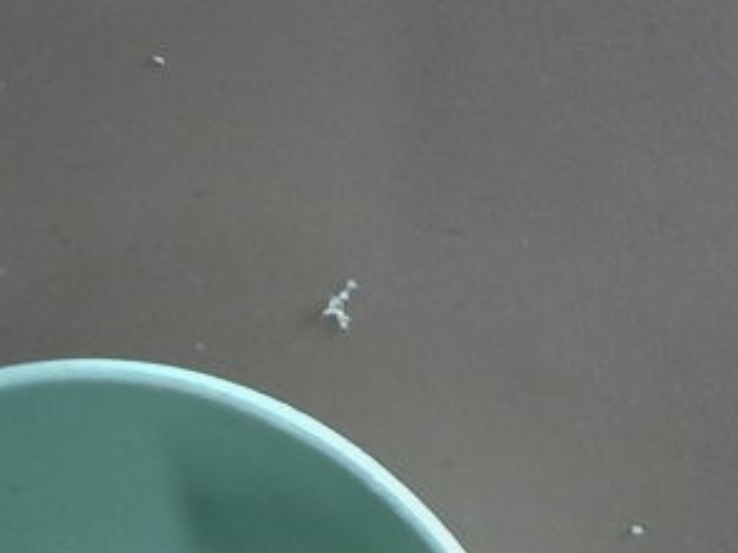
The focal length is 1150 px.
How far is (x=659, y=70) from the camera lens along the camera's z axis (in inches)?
7.87

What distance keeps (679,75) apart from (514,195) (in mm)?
36

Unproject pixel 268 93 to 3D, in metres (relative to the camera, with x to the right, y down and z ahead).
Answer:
(-0.019, -0.034, 0.216)

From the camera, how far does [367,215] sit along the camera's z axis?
0.209 metres

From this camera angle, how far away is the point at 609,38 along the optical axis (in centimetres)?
20.2

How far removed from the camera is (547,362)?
198mm

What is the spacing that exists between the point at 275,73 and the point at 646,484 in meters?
0.100

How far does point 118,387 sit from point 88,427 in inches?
0.51

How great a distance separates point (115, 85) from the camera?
8.79 inches

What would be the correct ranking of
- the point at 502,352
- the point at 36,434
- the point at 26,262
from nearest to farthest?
the point at 36,434, the point at 502,352, the point at 26,262

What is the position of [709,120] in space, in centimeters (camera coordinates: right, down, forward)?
(5.9, -2.7, 19.7)

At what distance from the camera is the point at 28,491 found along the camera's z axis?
0.585 ft

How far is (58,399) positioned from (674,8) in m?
0.122

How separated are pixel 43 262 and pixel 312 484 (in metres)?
0.083

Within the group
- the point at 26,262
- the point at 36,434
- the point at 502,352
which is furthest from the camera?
the point at 26,262

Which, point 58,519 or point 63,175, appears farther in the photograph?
point 63,175

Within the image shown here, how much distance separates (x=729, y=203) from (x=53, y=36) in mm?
131

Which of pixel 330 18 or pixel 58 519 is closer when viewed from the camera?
pixel 58 519

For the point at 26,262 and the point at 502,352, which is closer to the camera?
the point at 502,352

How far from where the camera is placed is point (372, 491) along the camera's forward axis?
0.153 metres

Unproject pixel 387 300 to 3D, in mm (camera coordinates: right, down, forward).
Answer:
(3, 4, 206)

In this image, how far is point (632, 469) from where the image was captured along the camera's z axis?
19.3 cm

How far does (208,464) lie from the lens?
174 millimetres
